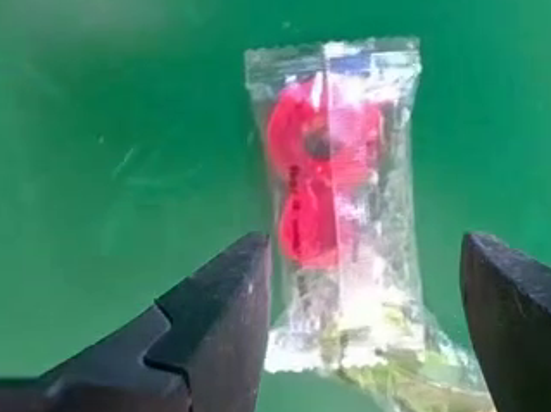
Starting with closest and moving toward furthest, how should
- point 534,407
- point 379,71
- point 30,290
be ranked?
point 534,407
point 379,71
point 30,290

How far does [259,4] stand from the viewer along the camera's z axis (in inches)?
4.81

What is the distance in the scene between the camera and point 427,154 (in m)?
0.135

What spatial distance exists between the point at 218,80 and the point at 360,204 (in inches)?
1.69

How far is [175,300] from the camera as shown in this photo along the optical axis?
0.258 feet

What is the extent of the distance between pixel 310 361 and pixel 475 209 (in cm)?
5.7

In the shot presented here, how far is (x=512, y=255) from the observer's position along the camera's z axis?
0.297ft

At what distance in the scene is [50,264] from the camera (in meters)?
0.145

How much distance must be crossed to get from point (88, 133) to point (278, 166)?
4.4 centimetres

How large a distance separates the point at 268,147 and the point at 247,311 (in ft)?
0.181

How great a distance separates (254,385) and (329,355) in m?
0.050

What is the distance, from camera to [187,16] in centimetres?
12.3

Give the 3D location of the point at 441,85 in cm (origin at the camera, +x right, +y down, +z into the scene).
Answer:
(3.9, -2.9, 12.9)

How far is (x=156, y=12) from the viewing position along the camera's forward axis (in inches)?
4.84

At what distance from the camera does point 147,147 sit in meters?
0.134

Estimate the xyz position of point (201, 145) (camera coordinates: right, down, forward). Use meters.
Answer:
(-0.017, -0.014, 0.134)

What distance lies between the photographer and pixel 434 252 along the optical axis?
0.474 ft

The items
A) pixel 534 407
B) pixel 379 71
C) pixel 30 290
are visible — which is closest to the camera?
pixel 534 407

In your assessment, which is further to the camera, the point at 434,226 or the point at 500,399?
the point at 434,226

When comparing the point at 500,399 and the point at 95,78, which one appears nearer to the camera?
the point at 500,399

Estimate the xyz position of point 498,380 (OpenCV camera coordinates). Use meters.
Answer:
(0.036, 0.028, 0.090)

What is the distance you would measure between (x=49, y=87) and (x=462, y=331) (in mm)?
121
